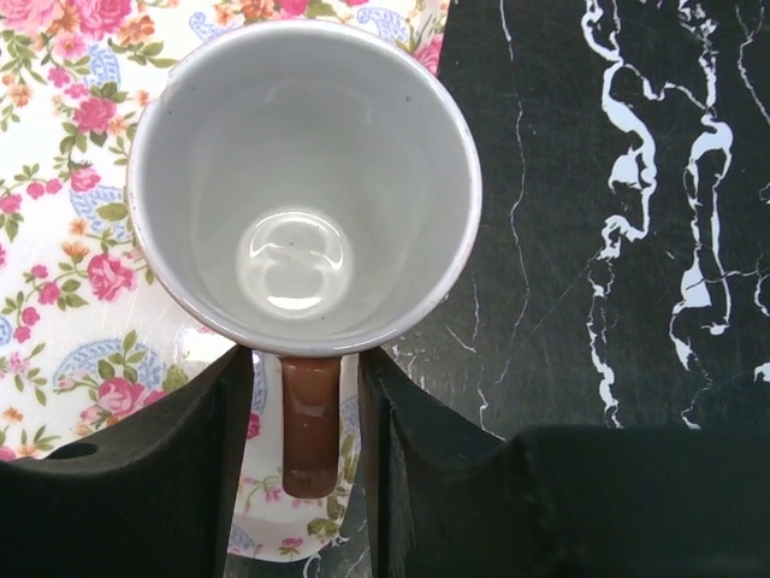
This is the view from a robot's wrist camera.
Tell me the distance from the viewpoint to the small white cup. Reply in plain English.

Maybe 14.0 centimetres.

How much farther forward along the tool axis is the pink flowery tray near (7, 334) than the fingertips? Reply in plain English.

Around 4.1 centimetres to go.

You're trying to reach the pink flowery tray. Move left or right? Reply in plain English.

left

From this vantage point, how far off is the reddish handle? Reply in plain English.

About 13.5 centimetres.

